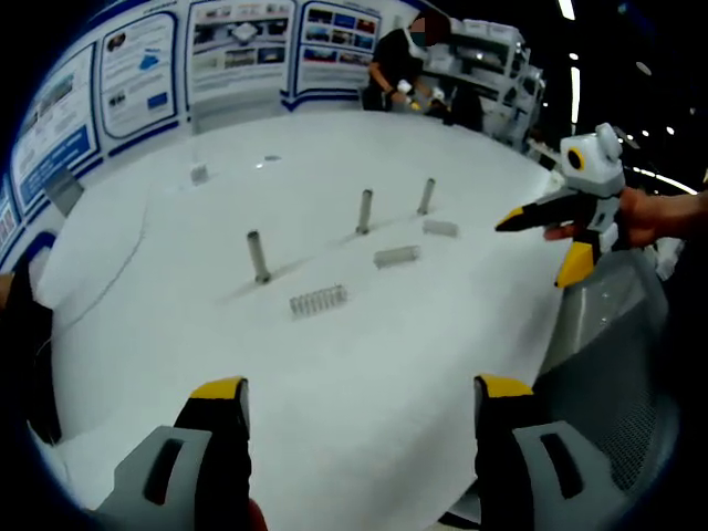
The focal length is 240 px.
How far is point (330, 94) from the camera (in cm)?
194.1
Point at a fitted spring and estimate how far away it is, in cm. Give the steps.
Location: (325, 299)
Opposite edges: (291, 309), (346, 293)
Apparent size = sqrt((346 - 291)^2 + (309 - 293)^2) = 57 px
Physical size: about 5.5 cm
Depth = focal length * physical size / apparent size = 240 * 5.5 / 57 = 23.2 cm
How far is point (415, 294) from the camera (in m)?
0.238
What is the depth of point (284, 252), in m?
0.259
